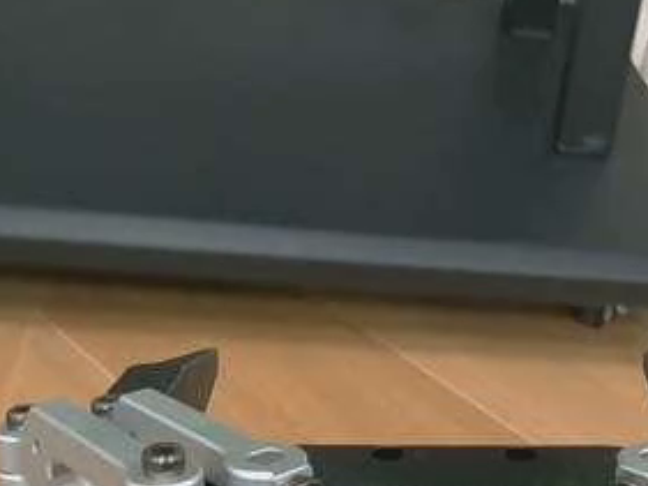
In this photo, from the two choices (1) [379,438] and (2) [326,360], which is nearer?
(1) [379,438]

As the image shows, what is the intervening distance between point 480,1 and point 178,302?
43.6 centimetres

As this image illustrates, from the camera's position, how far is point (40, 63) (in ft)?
2.140

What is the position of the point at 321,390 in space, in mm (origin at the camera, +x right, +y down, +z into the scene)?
(-1, 86, 541)

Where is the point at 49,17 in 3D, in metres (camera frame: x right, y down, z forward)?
(-0.216, -0.179, 0.715)

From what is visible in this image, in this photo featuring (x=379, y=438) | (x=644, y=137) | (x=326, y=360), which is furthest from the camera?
(x=644, y=137)

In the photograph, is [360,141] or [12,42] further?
[12,42]

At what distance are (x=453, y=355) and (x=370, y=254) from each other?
0.103 meters

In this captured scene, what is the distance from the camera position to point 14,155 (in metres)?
0.556

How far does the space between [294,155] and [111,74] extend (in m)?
0.160

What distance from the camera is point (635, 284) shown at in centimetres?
52.1

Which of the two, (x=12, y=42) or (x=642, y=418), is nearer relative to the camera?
(x=642, y=418)

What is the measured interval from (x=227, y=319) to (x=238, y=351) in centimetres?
3.0

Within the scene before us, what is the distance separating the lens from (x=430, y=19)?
2.586ft

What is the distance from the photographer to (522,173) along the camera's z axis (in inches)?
23.28

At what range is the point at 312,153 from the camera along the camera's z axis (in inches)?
23.26

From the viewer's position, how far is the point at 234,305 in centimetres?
59.3

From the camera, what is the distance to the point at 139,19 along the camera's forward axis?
2.390 feet

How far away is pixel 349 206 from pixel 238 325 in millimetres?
106

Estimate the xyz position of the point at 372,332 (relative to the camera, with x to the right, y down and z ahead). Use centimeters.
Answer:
(3.2, 5.7, 58.4)

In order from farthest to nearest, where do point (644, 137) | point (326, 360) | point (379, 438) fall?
1. point (644, 137)
2. point (326, 360)
3. point (379, 438)

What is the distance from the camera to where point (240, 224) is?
521 millimetres

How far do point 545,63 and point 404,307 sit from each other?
264mm
